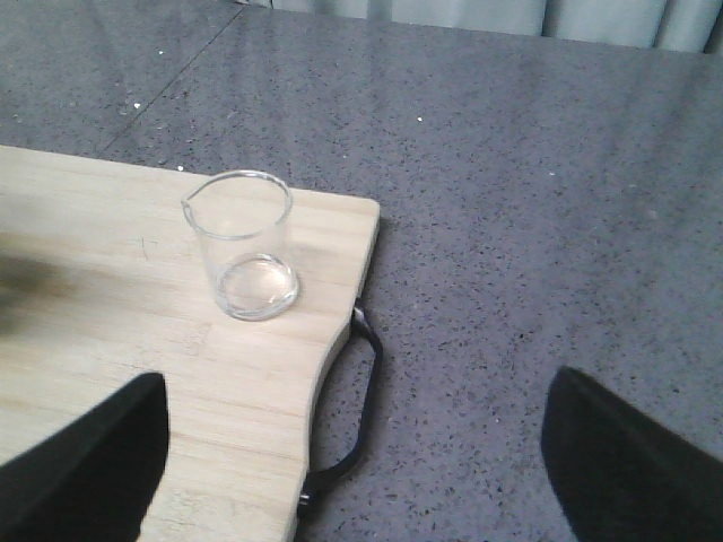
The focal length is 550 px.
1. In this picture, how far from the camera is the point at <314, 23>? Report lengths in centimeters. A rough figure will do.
About 59 cm from the camera.
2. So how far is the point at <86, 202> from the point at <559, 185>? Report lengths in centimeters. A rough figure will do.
Best guess: 31 cm.
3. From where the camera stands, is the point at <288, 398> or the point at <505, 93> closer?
The point at <288, 398> is the nearer one.
